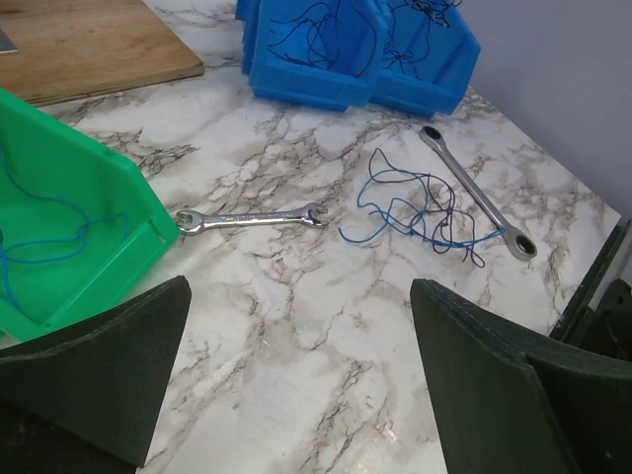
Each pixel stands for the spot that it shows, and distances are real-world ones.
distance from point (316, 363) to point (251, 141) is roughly 25 cm
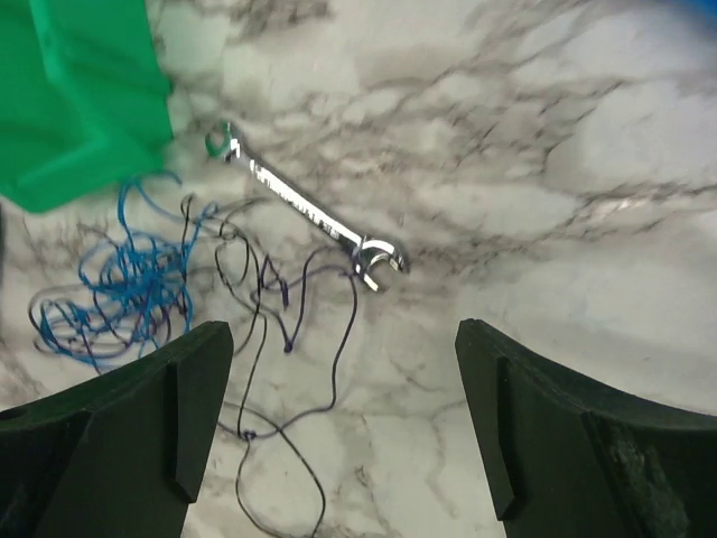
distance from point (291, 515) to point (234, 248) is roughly 17 cm
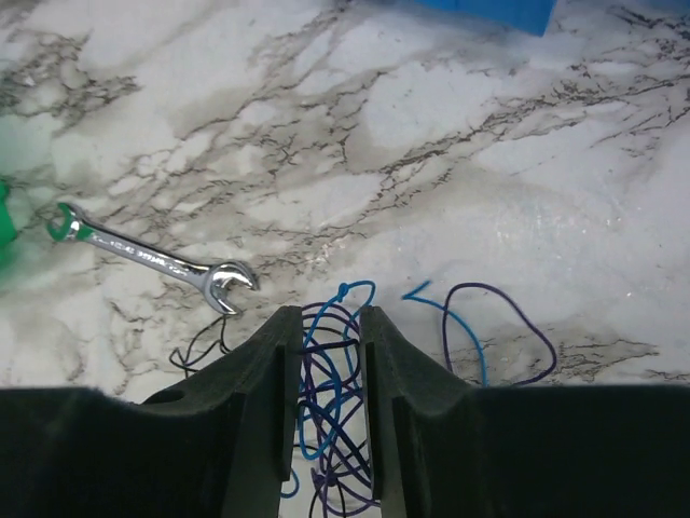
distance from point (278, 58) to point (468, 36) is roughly 10 cm
